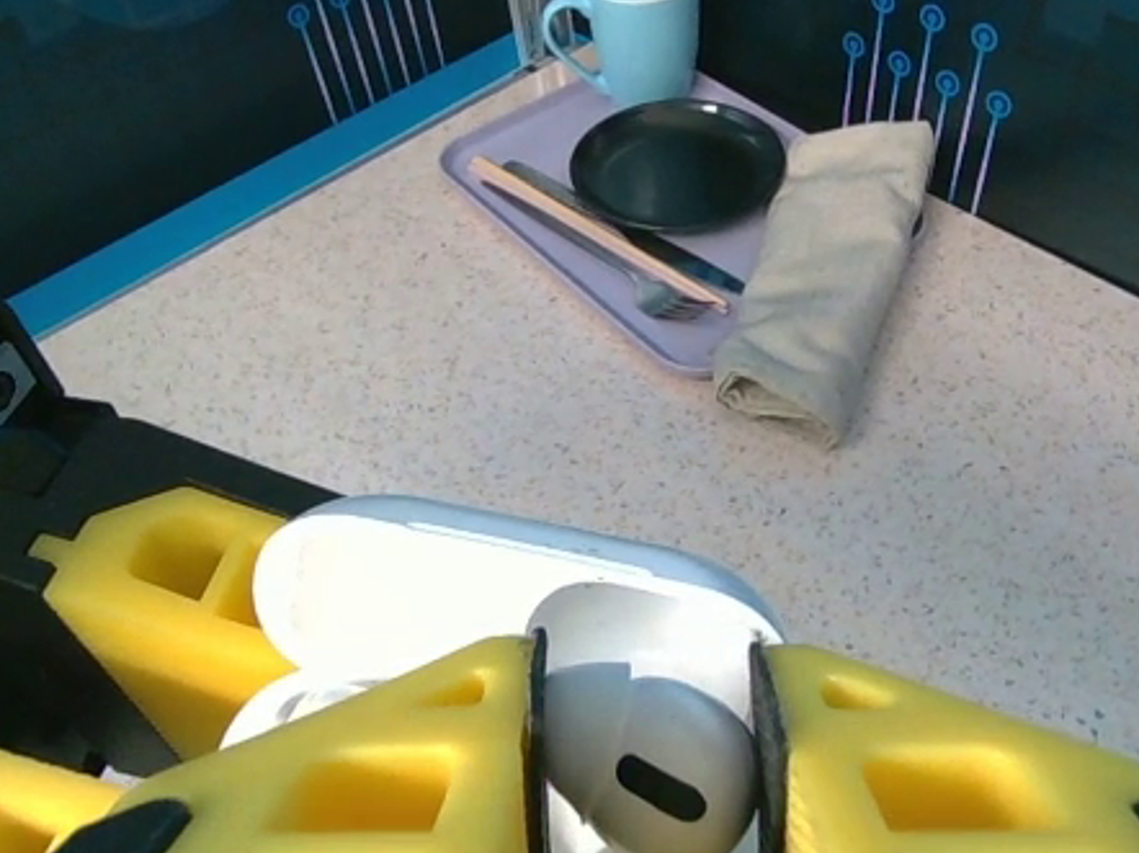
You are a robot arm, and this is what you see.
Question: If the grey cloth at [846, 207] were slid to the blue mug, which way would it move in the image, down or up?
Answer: up

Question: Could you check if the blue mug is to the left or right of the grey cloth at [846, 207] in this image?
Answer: left

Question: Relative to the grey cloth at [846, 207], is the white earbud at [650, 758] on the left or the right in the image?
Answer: left

